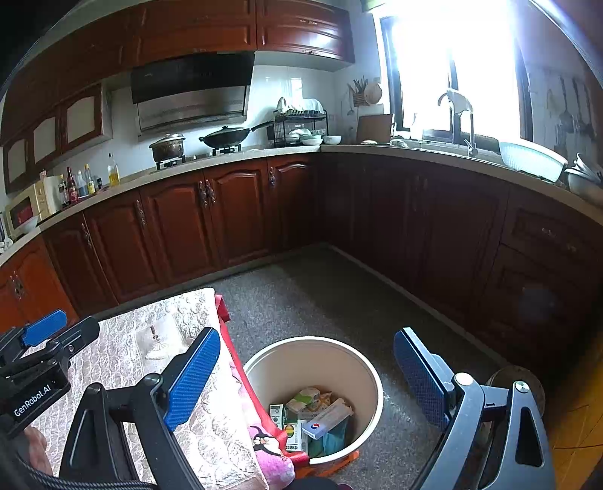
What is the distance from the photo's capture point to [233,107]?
4.868ft

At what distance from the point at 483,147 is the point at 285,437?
1.629m

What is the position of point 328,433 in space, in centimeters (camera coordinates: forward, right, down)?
(41.0, 5.5, 36.8)

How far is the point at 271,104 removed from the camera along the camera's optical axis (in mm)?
1672

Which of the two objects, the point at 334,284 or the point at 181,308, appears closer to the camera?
the point at 181,308

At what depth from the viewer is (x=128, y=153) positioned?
48.79 inches

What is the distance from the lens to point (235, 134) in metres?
1.350

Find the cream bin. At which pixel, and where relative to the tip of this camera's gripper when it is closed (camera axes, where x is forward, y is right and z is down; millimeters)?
(371,371), offset (263, 128, 164)

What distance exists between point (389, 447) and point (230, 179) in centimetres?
154.8

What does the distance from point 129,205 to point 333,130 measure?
1907 mm

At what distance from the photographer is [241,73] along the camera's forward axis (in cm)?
123.8

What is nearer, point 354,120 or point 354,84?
point 354,84

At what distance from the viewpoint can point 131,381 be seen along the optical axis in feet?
0.916

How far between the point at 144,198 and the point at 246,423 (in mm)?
1324

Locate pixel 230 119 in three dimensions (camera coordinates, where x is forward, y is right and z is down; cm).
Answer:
(155.7, -59.6, -119.0)

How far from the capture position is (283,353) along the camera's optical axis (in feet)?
1.532

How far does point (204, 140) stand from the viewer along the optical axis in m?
1.345

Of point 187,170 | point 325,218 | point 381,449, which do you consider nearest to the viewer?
point 381,449
